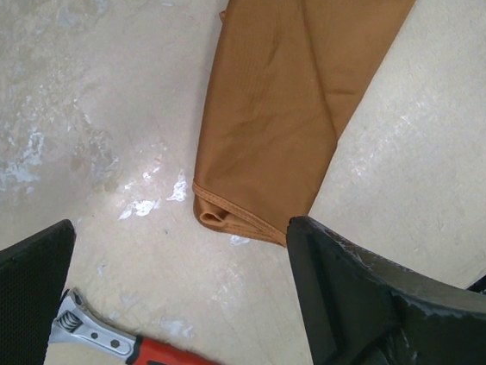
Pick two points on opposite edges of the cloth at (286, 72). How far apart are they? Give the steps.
Actual size ≈ 12.8 cm
Opposite edges: (219, 39), (355, 107)
Size in the image = √((355 − 219)² + (107 − 39)²) = 152 px
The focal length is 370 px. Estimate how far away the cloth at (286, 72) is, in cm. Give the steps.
Depth = focal length × actual size ÷ size in the image = 370 × 12.8 ÷ 152 = 31.2 cm
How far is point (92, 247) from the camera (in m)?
0.344
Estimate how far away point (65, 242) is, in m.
0.137
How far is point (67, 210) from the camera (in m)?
0.339
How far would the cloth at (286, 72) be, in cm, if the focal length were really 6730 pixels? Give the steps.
Depth = focal length × actual size ÷ size in the image = 6730 × 12.8 ÷ 152 = 566.7 cm
